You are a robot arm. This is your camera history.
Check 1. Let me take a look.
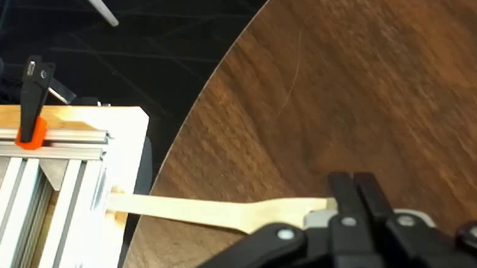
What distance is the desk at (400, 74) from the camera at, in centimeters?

22.5

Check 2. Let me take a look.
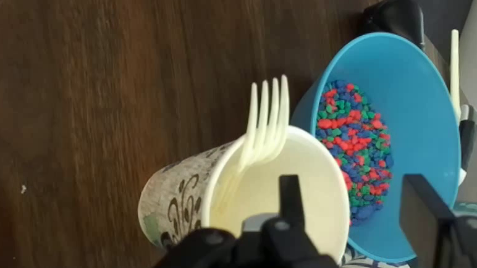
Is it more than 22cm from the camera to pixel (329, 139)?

yes

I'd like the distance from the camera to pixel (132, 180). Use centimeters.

29.0

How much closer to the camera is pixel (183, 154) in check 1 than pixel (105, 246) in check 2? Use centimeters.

4.3

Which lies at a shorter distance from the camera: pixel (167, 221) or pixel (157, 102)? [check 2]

pixel (167, 221)

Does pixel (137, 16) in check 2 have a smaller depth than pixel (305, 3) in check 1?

no

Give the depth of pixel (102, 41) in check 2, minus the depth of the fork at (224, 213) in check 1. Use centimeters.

7.1

